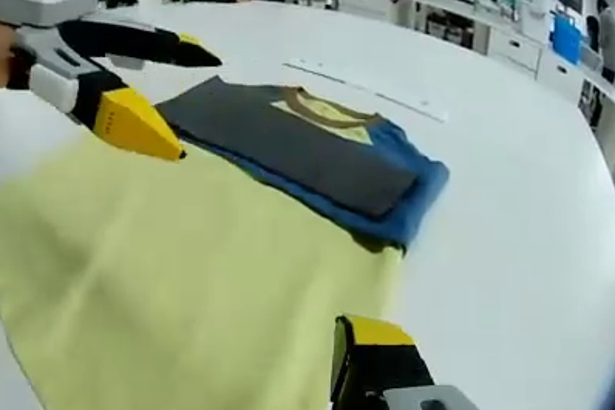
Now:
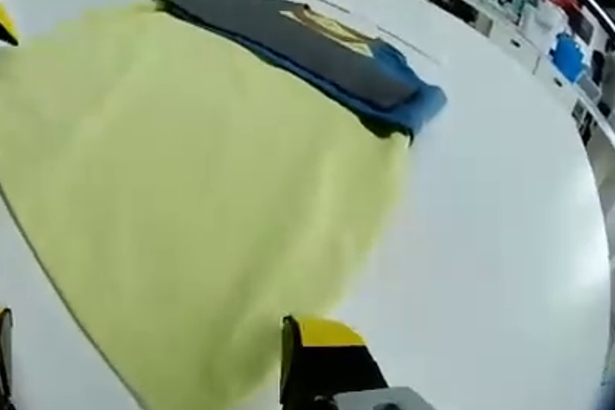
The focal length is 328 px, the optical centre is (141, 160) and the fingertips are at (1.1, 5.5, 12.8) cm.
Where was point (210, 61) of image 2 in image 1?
[201, 185]
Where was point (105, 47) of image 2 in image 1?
[98, 178]
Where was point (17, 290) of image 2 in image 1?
out of view
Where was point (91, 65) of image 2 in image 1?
[85, 203]
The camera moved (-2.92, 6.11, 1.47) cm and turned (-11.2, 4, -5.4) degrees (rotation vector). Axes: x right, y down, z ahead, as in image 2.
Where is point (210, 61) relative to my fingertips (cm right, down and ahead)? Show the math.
Match in image 1: (201, 185)
Lens distortion: too large to triangulate
Estimated depth ≈ 26.8 cm
Right of the camera ≈ 6.0 cm
Down from the camera ≈ -8.5 cm
From the fingertips = (right, down, depth) − fingertips = (6.0, -8.5, 26.8) − (1.1, 5.5, 12.8) = (4.9, -14.0, 14.0) cm
Would closing now pinch that exact spot? no
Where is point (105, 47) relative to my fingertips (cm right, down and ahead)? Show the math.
Match in image 1: (98, 178)
Lens distortion: too large to triangulate
Estimated depth ≈ 30.2 cm
Right of the camera ≈ -3.4 cm
Down from the camera ≈ -11.0 cm
From the fingertips = (right, down, depth) − fingertips = (-3.4, -11.0, 30.2) − (1.1, 5.5, 12.8) = (-4.5, -16.5, 17.4) cm
Would closing now pinch that exact spot? no
